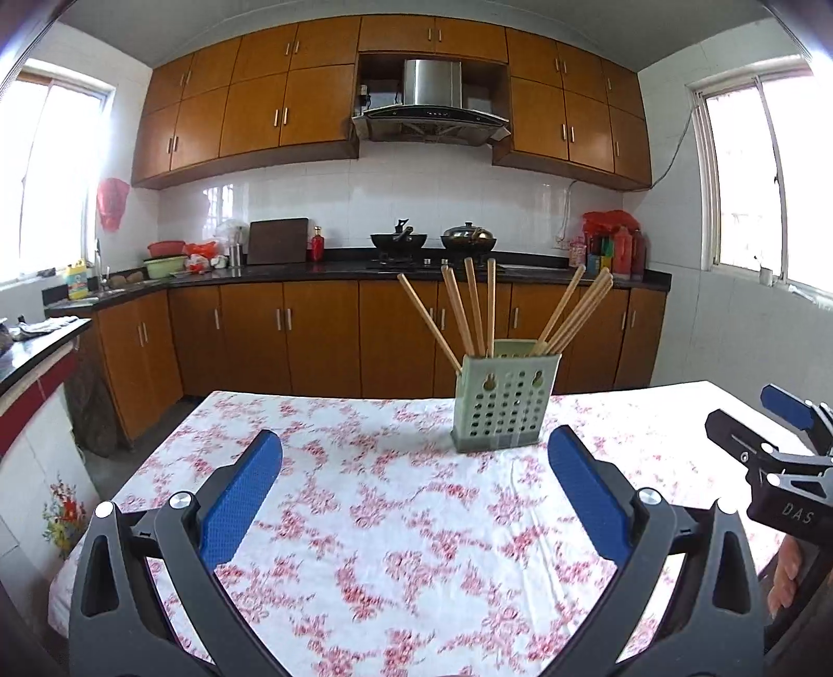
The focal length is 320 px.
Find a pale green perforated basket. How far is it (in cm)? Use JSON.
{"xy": [501, 398], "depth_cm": 39.5}
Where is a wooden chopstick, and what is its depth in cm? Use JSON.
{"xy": [475, 309], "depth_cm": 33.4}
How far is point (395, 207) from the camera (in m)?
1.907
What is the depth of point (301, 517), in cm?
28.5
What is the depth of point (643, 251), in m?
1.721
